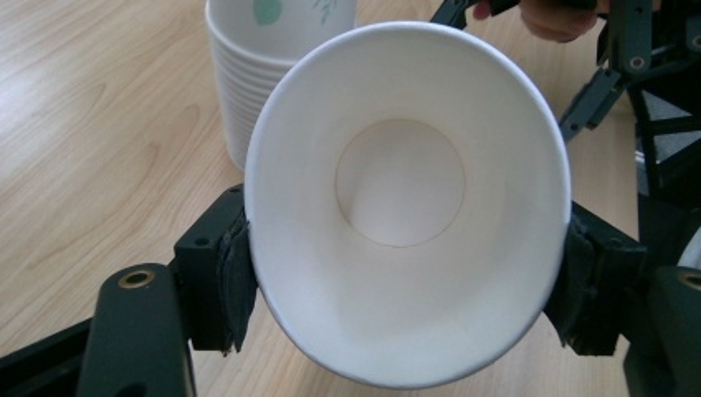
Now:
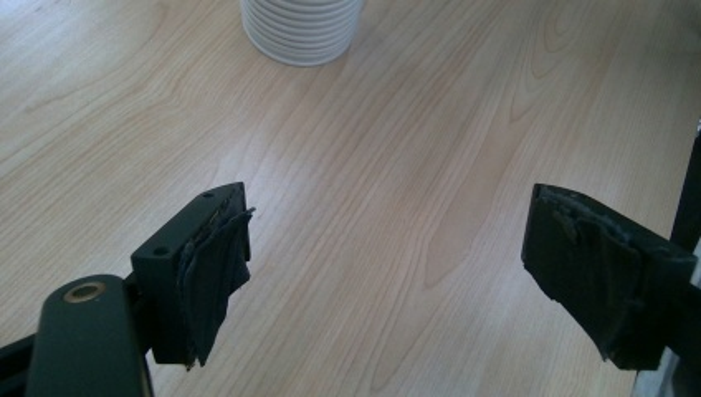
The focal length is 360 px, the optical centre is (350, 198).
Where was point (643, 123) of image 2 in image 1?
[592, 189]
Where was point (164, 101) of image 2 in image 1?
[163, 237]
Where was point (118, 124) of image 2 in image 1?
[120, 267]
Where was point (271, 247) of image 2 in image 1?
[282, 368]
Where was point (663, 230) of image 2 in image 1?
hidden
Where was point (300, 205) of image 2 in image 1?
hidden
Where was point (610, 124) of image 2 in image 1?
hidden
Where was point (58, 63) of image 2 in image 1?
[59, 215]
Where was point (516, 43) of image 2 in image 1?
hidden
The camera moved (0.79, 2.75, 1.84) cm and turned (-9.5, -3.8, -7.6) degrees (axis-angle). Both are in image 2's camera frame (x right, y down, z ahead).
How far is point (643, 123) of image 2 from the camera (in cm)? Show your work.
Same point in image 1: (592, 189)
Lens distortion: small
Corrected for the turn = (592, 189) rotated by (9.5, 3.8, 7.6) degrees = (634, 163)
Parallax in y = 163 − 123 = 40 px
Pixels from centre = 163 − 198 = -35 px
Depth = (focal length × move down − pixels from centre × move ahead) / parallax = (360 × 2.75 − (-35) × 1.84) / 40 = (990 − (-64.4)) / 40 = 1054.4 / 40 = 26.4 cm
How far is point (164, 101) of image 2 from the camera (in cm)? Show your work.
Same point in image 1: (163, 237)
Lens distortion: small
Corrected for the turn = (163, 237) rotated by (9.5, 3.8, 7.6) degrees = (193, 154)
Parallax in y = 154 − 101 = 53 px
Pixels from centre = 154 − 198 = -44 px
Depth = (focal length × move down − pixels from centre × move ahead) / parallax = (360 × 2.75 − (-44) × 1.84) / 53 = (990 − (-80.96)) / 53 = 1070.96 / 53 = 20.2 cm
